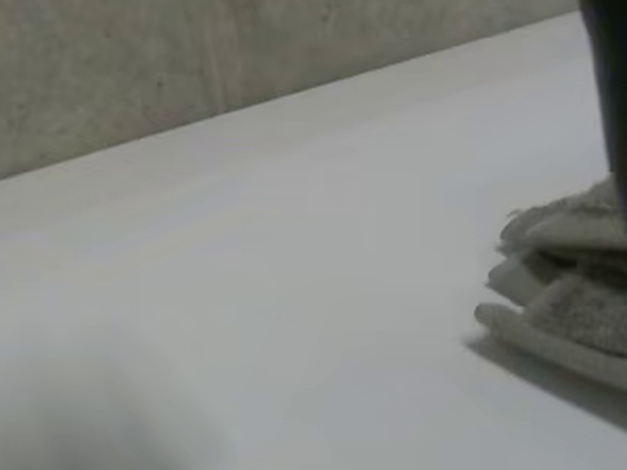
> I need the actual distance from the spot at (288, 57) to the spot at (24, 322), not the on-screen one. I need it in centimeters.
37.1
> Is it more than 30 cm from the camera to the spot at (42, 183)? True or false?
True.
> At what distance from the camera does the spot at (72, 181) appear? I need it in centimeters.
56.8
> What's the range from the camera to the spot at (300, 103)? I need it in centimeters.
66.5
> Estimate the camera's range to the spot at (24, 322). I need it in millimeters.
392
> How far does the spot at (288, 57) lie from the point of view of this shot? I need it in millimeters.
687
